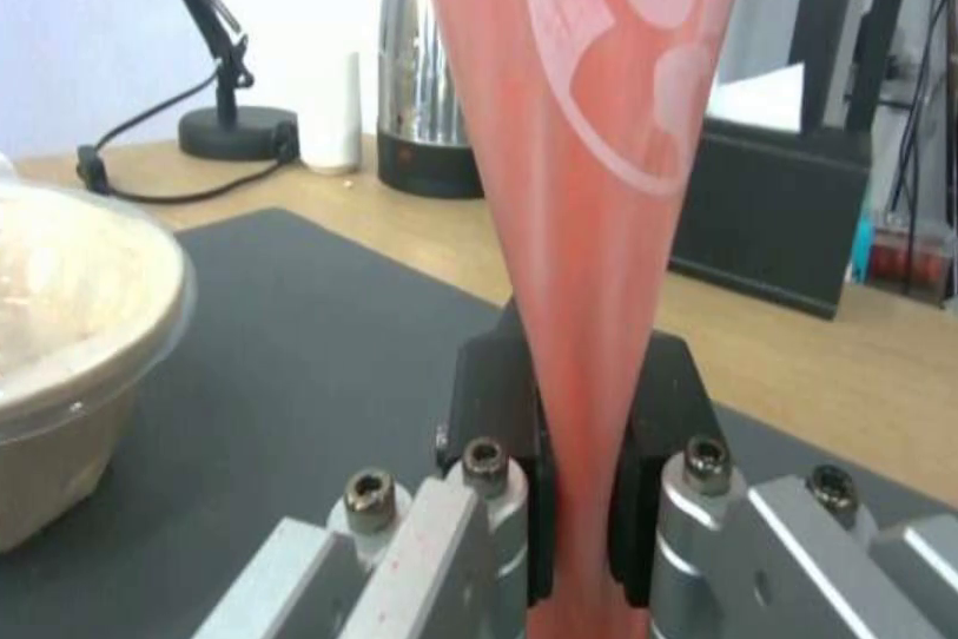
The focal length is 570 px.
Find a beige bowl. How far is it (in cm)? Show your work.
Position in the image: (71, 289)
Endpoints: (70, 192), (70, 506)
Size in the image = 506 - 192 = 314 px
Physical size ≈ 13.3 cm
Depth = focal length * physical size / size in the image = 570 * 13.3 / 314 = 24.1 cm
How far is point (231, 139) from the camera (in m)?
0.652
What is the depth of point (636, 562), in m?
0.102
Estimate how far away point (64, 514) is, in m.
0.227
